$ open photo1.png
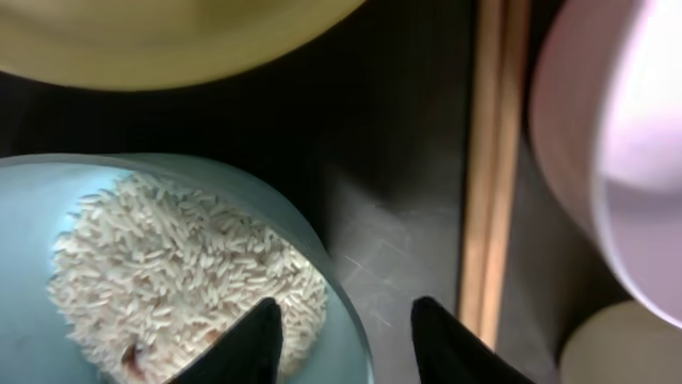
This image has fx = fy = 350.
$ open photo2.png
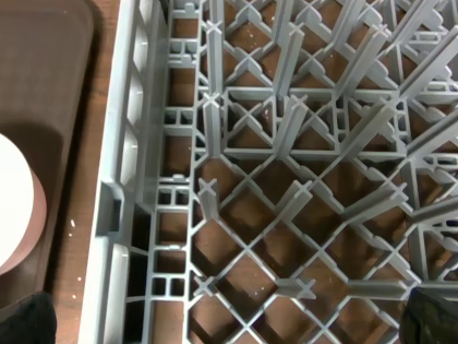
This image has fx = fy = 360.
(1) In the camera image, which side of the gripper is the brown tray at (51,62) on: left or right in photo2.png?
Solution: Left.
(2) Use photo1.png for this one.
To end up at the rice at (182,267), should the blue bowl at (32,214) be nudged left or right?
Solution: Right.
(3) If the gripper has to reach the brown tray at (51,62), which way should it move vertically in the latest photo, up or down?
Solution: Up.
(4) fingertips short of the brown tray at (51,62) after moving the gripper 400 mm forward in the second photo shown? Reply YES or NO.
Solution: NO.
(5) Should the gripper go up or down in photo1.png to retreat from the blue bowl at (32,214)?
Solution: Down.
